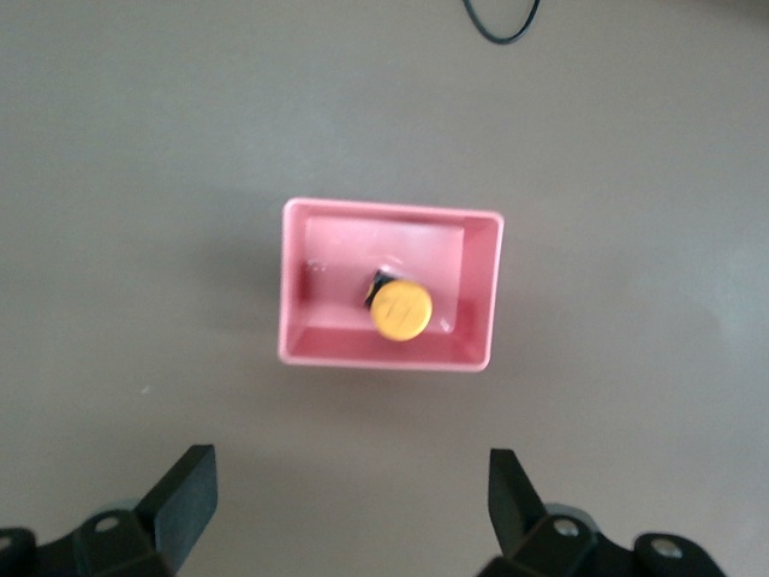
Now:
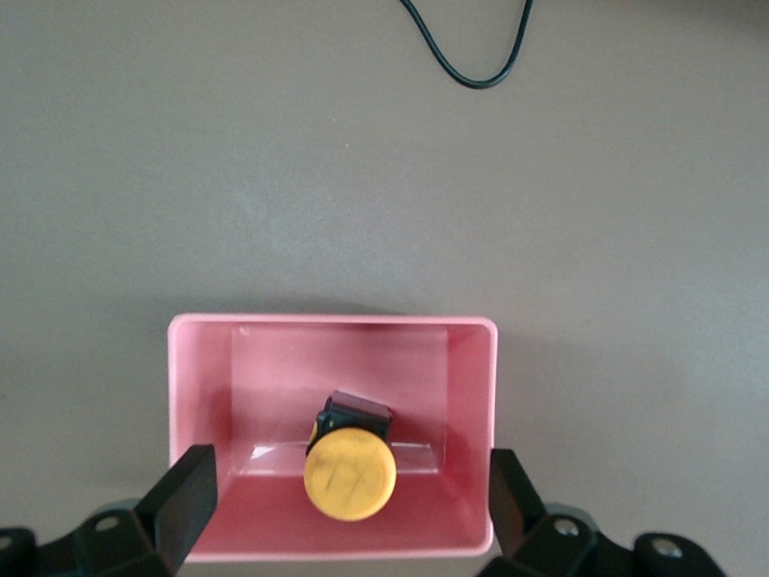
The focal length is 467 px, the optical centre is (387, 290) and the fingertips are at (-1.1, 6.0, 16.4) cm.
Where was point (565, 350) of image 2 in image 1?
[547, 250]
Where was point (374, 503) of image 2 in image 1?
[416, 328]
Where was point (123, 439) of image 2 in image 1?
[225, 296]
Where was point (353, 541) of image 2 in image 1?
[397, 359]
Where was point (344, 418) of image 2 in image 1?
[394, 278]
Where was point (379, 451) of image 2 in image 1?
[422, 294]
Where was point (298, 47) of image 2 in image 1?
[364, 2]
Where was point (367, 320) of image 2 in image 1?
[413, 209]
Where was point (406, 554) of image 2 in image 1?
[432, 366]
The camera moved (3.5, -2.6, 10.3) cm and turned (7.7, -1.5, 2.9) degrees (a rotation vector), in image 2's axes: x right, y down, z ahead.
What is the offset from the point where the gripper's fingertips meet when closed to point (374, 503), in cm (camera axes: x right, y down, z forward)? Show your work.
In image 1: (416, 328)
Lens distortion: small
With the camera's turn undone = (416, 328) rotated by (-7.7, 1.5, -2.9) degrees = (433, 391)
Disparity in y = 391 − 503 = -112 px
Pixels from centre = 391 − 290 = 101 px
Depth = (focal length × move down − pixels from centre × move ahead) ÷ disparity = (467 × (-2.6) − 101 × 10.3) ÷ (-112) = (-1214.2 − 1040.3) ÷ (-112) = -2254.5 ÷ (-112) = 20.1 cm
Right of the camera = (x − centre x) × depth ÷ focal length = (374 − 387) × 20.1 ÷ 467 = -0.6 cm
Down from the camera = (y − centre y) × depth ÷ focal length = (503 − 290) × 20.1 ÷ 467 = 9.2 cm
From the fingertips = (right, down, depth) − fingertips = (-0.6, 9.2, 20.1) − (-1.1, 6.0, 16.4) = (0.5, 3.2, 3.7) cm
Between the fingers? no
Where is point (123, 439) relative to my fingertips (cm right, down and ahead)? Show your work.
In image 1: (225, 296)
Lens distortion: small
With the camera's turn undone = (225, 296) rotated by (-7.7, 1.5, -2.9) degrees = (239, 367)
Disparity in x = 239 − 123 = 116 px
Pixels from centre = 239 − 387 = -148 px
Depth = (focal length × move right − pixels from centre × move ahead) ÷ disparity = (467 × 3.5 − (-148) × 10.3) ÷ 116 = (1634.5 − (-1524.4)) ÷ 116 = 3158.9 ÷ 116 = 27.2 cm
Right of the camera ≈ -15.6 cm
Down from the camera ≈ 8.8 cm
From the fingertips = (right, down, depth) − fingertips = (-15.6, 8.8, 27.2) − (-1.1, 6.0, 16.4) = (-14.5, 2.8, 10.8) cm
Between the fingers? no
